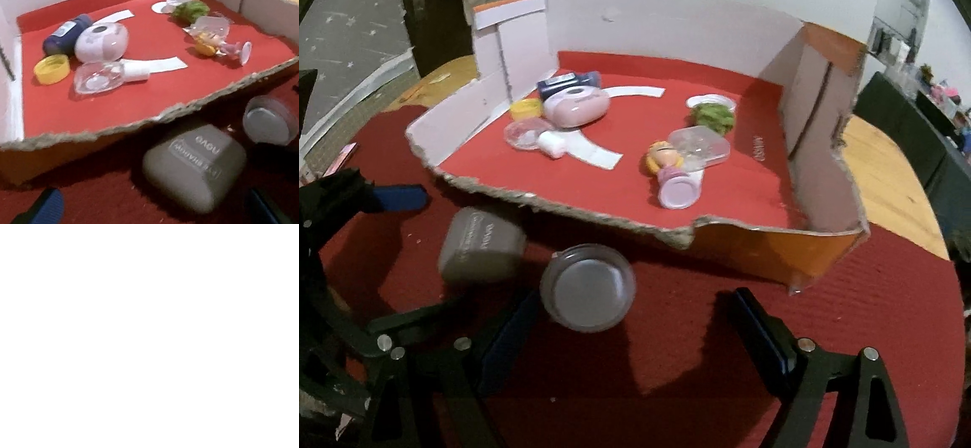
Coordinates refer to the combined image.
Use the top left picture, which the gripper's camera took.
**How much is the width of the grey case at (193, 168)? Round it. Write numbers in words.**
Four centimetres

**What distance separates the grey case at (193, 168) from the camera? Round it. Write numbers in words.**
Eleven centimetres

